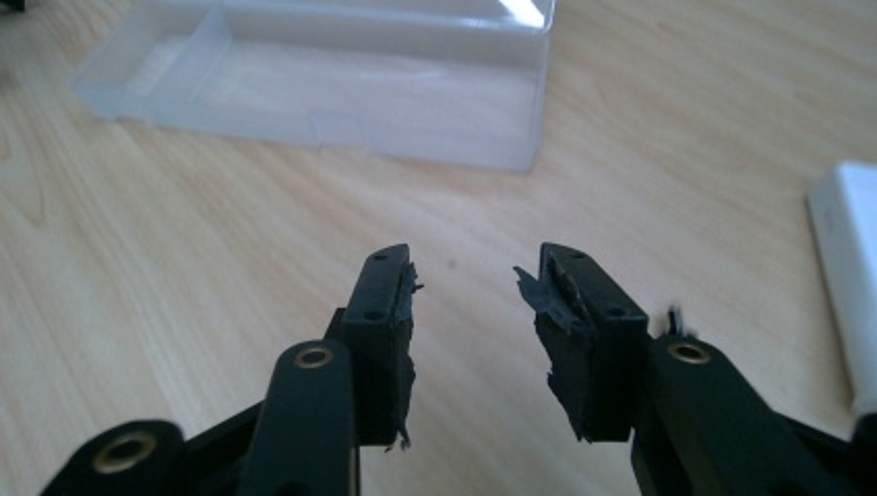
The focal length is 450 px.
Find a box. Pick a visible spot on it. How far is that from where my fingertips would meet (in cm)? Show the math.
Where the fingertips would meet: at (473, 274), depth ≈ 11.2 cm
Box: at (400, 77), depth ≈ 22.4 cm
Ahead = object depth - fingertip depth = 22.4 - 11.2 = 11.2 cm
Right of the fingertips ≈ -2.8 cm
Down from the fingertips ≈ -9.2 cm
Distance = √(ahead² + right² + down²) = √(11.2² + (-2.8)² + (-9.2)²) = 14.8 cm
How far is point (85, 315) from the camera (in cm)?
16.3
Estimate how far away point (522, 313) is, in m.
0.160
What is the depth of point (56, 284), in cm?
16.9
